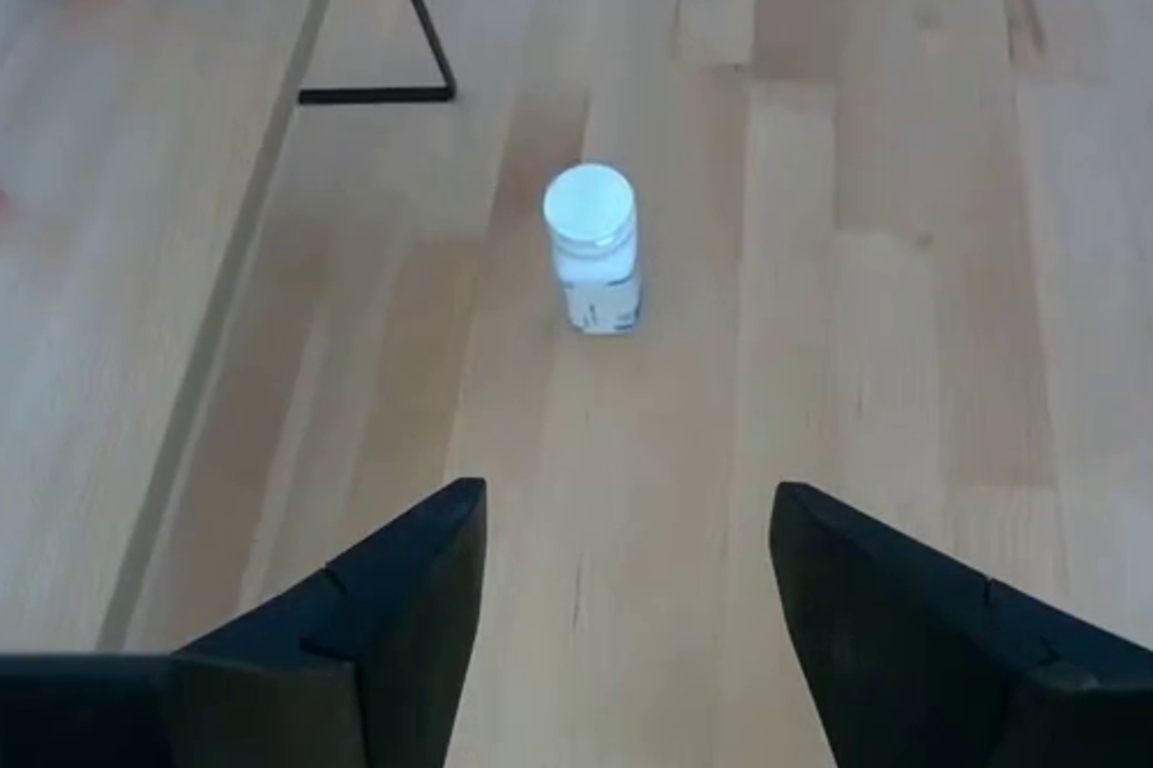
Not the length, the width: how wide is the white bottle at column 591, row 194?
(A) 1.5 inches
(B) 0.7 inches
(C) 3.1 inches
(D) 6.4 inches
A
